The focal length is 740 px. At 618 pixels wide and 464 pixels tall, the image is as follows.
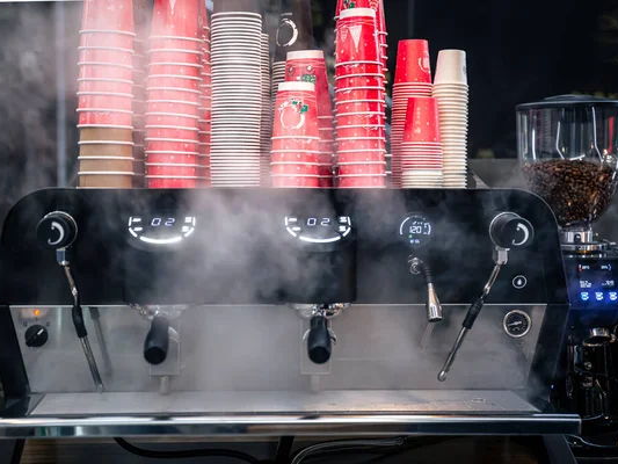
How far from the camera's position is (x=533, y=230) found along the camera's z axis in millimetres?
1001

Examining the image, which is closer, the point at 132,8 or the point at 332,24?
the point at 132,8

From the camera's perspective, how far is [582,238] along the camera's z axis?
123 cm

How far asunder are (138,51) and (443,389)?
0.65 m

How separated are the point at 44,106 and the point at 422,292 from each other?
1.00m

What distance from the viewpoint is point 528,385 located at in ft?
3.42

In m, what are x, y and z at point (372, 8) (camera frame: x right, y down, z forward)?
(0.09, -0.32, 1.07)

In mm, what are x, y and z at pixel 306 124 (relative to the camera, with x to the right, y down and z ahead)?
(-3, -149, 1030)

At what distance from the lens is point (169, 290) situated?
97cm

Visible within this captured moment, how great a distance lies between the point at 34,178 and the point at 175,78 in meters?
0.74

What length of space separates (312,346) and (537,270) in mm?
350

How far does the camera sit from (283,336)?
1.08m

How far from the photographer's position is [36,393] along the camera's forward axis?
3.38 feet

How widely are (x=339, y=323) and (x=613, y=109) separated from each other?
2.02 feet

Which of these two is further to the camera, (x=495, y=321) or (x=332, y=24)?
(x=332, y=24)

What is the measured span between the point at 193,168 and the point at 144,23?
225mm

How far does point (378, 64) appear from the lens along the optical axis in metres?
1.05

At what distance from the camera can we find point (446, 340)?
1070mm

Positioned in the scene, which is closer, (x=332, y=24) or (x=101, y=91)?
(x=101, y=91)

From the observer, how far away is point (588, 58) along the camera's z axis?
1.59 m

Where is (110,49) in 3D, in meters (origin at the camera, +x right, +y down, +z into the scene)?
(-0.27, -0.25, 0.99)
